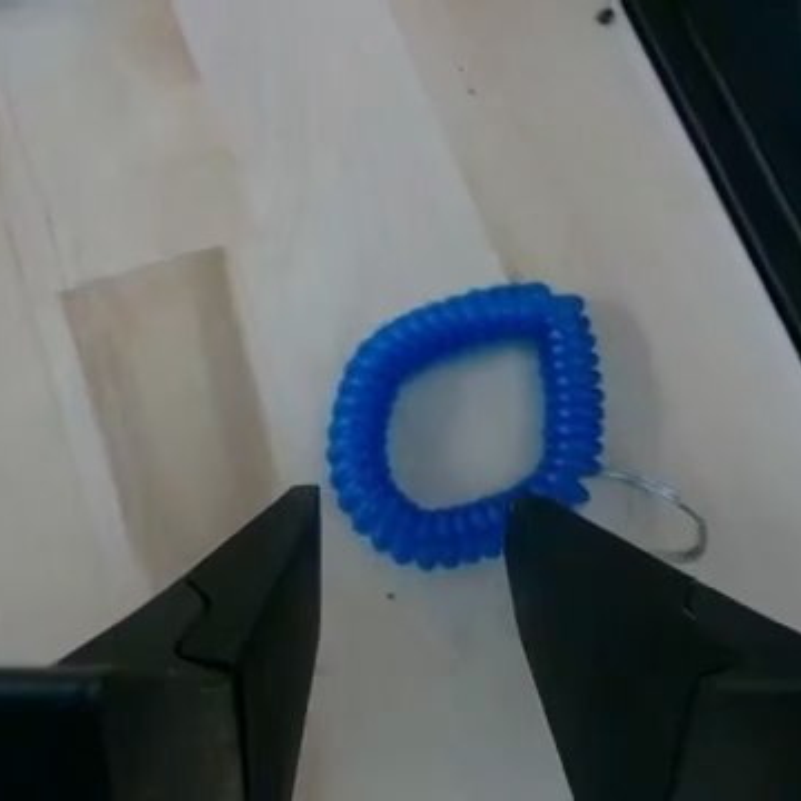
[request] What forward distance along the gripper's axis separates the fingertips from the blue coil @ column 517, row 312? Roughly is fine.
[reply] Around 32 millimeters forward.
[request] Determine the left-right offset of the blue coil from the fingertips. Roughly is fine.
[reply] It comes to 20 millimeters to the right.
[request] wrist camera: gripper needs up or down to point at the blue coil?
[reply] It has to go up to point at the blue coil.
